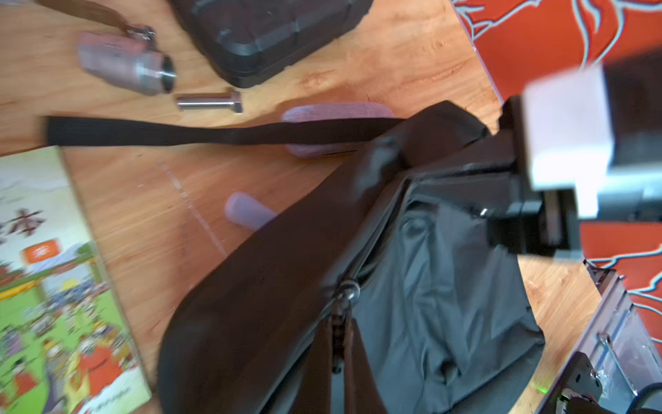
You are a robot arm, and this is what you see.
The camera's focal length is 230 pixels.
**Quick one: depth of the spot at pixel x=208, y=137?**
I'd say 25.8 cm.

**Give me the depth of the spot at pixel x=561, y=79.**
The depth is 8.1 cm.

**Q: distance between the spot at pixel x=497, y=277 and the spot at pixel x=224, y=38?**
That's roughly 41.1 cm.

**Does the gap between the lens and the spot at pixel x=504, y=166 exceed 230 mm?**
No

